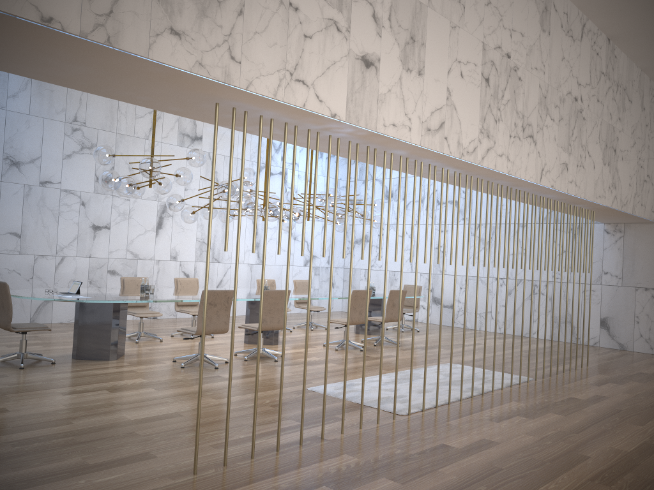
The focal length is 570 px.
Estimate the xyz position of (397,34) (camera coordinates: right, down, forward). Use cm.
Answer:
(59, -176, 473)

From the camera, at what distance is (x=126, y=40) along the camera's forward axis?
3.02 meters

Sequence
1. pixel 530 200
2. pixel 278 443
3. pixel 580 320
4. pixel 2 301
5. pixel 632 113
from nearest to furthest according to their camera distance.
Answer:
pixel 278 443 → pixel 2 301 → pixel 530 200 → pixel 632 113 → pixel 580 320

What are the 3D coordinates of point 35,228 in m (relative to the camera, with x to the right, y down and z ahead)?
(-5.27, -0.29, 10.23)

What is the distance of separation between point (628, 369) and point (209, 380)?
6.47m

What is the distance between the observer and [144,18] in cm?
308

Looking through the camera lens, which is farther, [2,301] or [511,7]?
[2,301]

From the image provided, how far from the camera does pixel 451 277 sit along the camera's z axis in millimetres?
13844

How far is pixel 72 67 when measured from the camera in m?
3.35

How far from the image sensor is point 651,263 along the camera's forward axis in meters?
10.8

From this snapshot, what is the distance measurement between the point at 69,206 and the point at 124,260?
1.52m

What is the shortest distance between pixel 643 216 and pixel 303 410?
8221mm

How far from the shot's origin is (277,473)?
3787 millimetres

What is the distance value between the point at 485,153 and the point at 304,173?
9.53 metres

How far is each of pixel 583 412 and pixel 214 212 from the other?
6.07 m

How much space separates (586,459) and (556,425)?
3.08 feet

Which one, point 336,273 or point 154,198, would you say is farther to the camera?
point 336,273

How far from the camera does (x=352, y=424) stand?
503 centimetres

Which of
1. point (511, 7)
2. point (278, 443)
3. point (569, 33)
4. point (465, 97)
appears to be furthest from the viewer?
point (569, 33)

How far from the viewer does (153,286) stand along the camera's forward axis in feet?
26.3

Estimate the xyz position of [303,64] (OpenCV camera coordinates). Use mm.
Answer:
(-163, -1265, 3956)

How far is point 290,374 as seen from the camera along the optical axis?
7.07m

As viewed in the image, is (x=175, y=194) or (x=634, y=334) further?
(x=634, y=334)
